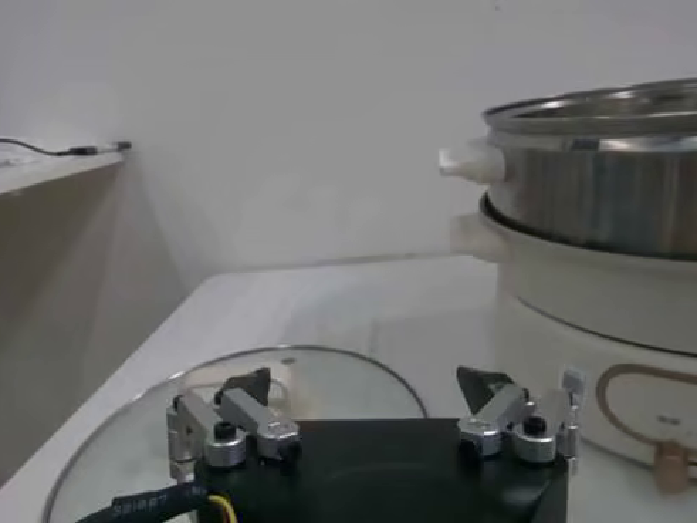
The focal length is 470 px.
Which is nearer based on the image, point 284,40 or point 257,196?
point 284,40

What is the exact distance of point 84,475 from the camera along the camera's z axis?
1.138ft

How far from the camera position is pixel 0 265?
0.782 meters

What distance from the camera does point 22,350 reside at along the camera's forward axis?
2.744 feet

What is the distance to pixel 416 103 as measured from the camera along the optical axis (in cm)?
64.9

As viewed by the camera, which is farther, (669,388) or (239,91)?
(239,91)

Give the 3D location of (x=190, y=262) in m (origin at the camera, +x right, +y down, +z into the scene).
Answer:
(-0.258, 0.001, 0.757)

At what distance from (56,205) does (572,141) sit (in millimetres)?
769

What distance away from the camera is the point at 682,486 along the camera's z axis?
0.892 ft

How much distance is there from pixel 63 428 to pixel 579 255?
1.456 ft

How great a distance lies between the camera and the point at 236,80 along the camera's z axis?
663 mm

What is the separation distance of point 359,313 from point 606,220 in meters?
0.339

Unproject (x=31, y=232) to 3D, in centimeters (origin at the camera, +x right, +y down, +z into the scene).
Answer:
(-52.6, -4.8, 76.0)

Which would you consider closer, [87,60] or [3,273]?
[87,60]

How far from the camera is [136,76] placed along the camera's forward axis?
0.674 metres

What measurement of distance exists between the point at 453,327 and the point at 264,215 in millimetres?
358

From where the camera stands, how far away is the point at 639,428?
0.286m
